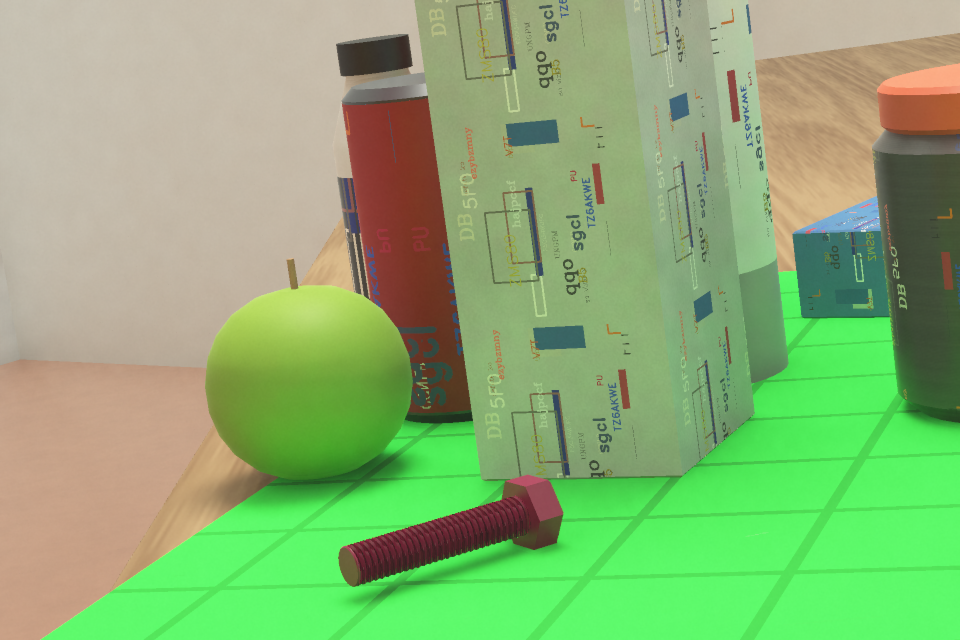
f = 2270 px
pixel (430, 129) depth estimate: 791 mm
pixel (430, 129) / the bolt near (459, 533) distance: 205 mm
Distance (pixel (729, 132), pixel (524, 182)): 127 mm
nearer to lens (the bolt near (459, 533) / pixel (729, 132)): The bolt near (459, 533)
pixel (524, 182) depth from viewpoint: 697 mm
